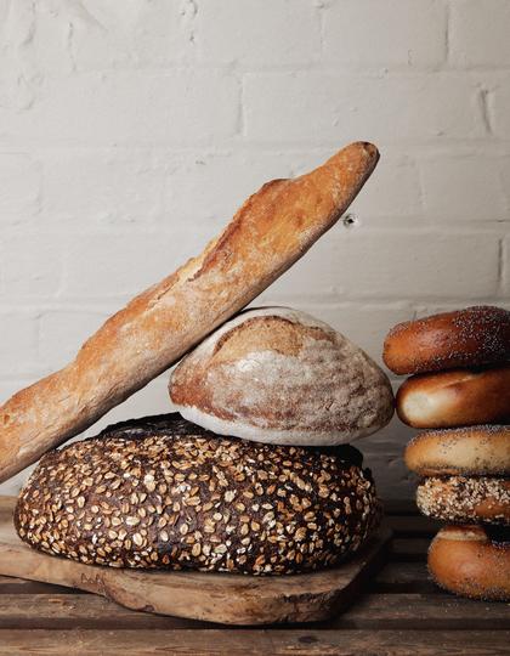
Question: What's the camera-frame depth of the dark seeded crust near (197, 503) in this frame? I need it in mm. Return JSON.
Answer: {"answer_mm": 1043}

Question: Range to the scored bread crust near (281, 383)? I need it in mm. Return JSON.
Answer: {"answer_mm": 1076}

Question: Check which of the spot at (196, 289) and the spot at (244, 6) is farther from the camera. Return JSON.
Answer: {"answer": "spot at (244, 6)"}

